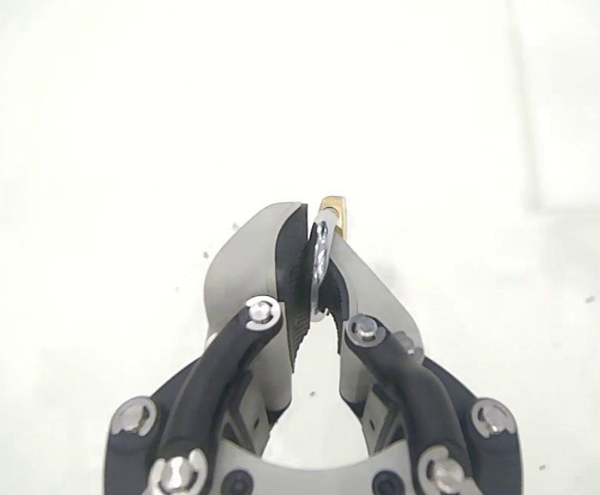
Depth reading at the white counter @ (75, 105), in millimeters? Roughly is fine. 218 millimetres
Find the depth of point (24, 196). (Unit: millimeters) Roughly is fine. 219 millimetres
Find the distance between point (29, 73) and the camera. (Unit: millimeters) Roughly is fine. 222 millimetres
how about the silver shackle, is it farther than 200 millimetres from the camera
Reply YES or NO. NO
